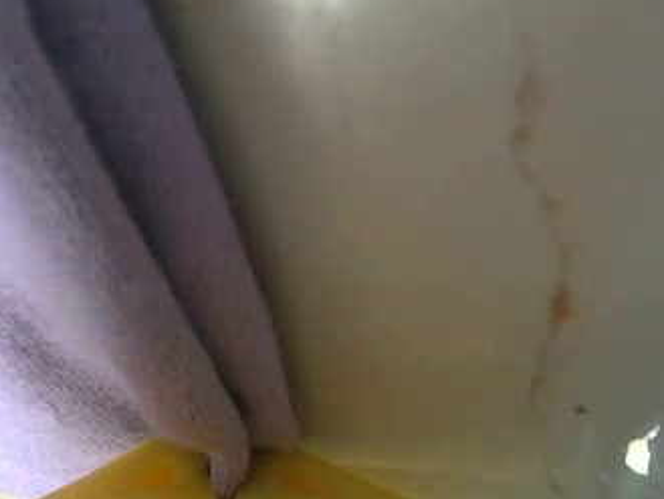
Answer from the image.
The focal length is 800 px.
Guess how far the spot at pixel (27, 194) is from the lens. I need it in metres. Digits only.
0.064
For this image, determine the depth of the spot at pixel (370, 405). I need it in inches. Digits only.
3.3
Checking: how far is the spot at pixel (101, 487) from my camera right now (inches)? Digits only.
3.0
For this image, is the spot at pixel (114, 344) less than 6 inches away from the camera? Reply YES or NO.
YES.
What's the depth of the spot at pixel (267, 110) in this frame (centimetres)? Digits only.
6.1
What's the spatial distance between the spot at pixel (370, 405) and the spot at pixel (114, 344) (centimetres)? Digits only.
2.7
